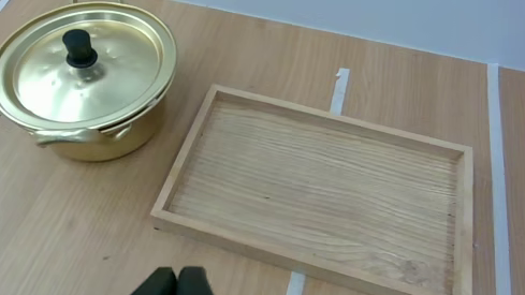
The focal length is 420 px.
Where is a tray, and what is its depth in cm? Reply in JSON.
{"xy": [320, 183], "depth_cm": 38.8}
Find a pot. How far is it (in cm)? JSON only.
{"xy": [112, 87], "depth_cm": 36.4}
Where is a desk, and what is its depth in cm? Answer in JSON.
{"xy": [10, 232], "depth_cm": 37.2}
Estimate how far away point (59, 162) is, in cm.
41.2
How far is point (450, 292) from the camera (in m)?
0.333
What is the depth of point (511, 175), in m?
0.402
